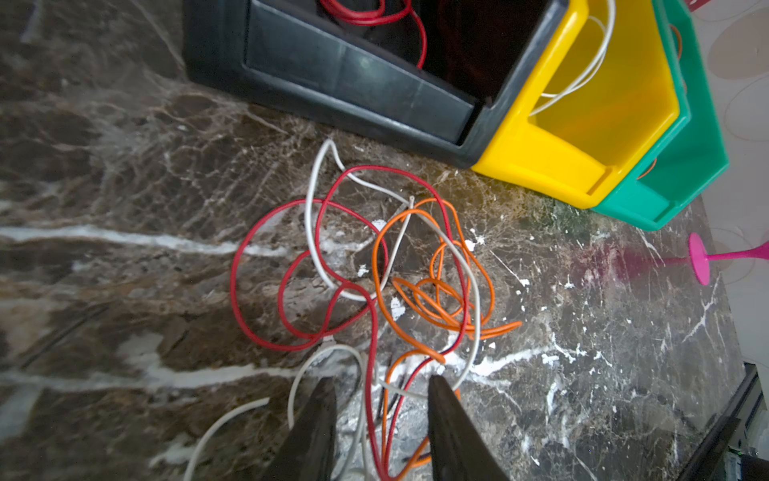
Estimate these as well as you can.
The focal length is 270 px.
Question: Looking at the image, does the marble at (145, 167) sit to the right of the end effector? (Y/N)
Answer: N

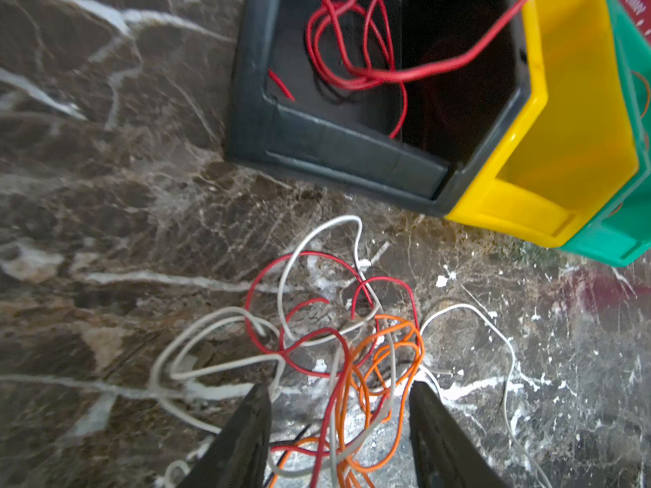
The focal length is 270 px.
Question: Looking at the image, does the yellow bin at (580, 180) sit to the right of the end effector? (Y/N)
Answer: Y

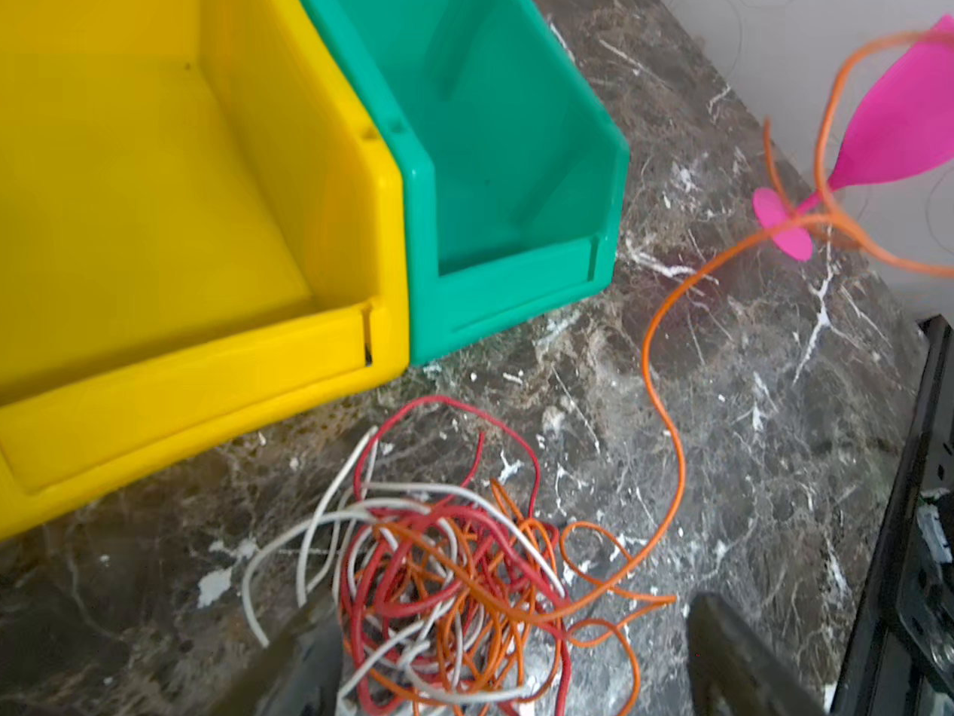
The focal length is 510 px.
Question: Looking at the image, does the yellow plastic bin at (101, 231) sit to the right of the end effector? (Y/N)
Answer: N

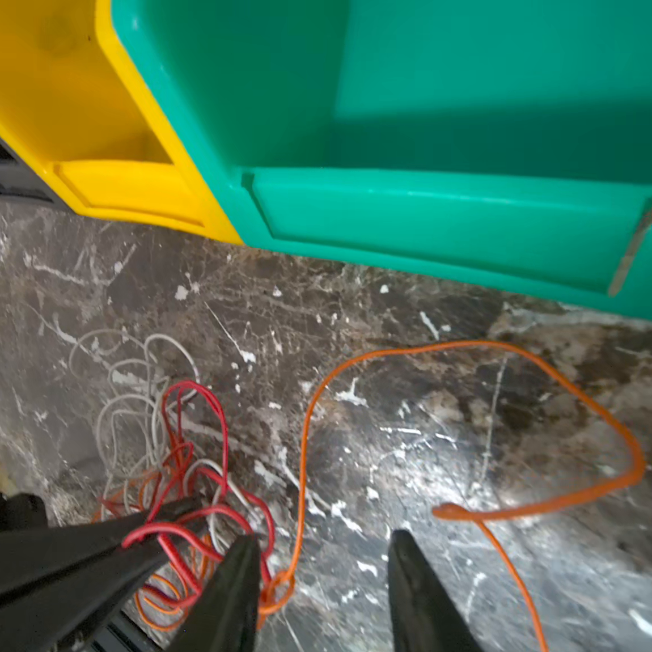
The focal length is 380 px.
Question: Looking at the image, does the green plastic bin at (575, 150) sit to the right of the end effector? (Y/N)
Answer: Y

